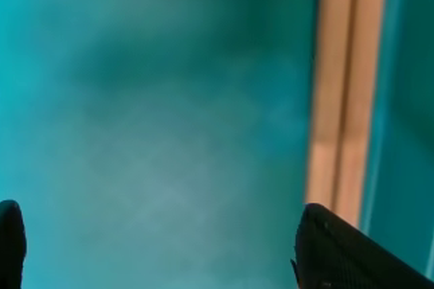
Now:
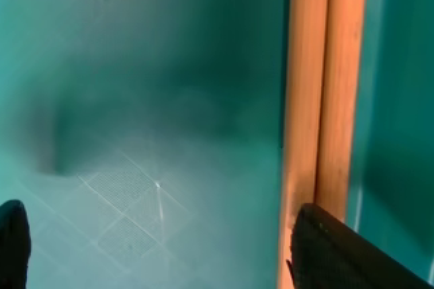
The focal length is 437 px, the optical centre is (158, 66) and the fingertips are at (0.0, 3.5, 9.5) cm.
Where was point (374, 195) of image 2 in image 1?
[395, 121]
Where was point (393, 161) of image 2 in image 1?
[411, 101]
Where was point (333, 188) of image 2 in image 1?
[358, 122]
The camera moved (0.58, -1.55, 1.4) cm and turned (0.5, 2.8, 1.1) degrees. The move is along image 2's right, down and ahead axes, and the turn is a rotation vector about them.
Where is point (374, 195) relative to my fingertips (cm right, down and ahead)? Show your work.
Same point in image 1: (395, 121)
Lens distortion: small
Without the rotation = (395, 121) rotated by (-0.5, -2.8, -1.1) degrees = (369, 119)
Disparity in y = 119 − 195 = -76 px
Pixels from centre = 119 − 66 = 53 px
Depth = (focal length × move down − pixels from centre × move ahead) / disparity = (437 × (-1.55) − 53 × 1.4) / (-76) = (-677.35 − 74.2) / (-76) = -751.55 / (-76) = 9.9 cm
Right of the camera = (x − centre x) × depth / focal length = (374 − 158) × 9.9 / 437 = 4.9 cm
Down from the camera = (y − centre y) × depth / focal length = (195 − 66) × 9.9 / 437 = 2.9 cm
From the fingertips = (right, down, depth) − fingertips = (4.9, 2.9, 9.9) − (0.0, 3.5, 9.5) = (4.9, -0.6, 0.4) cm
Would closing now pinch that exact spot? maybe
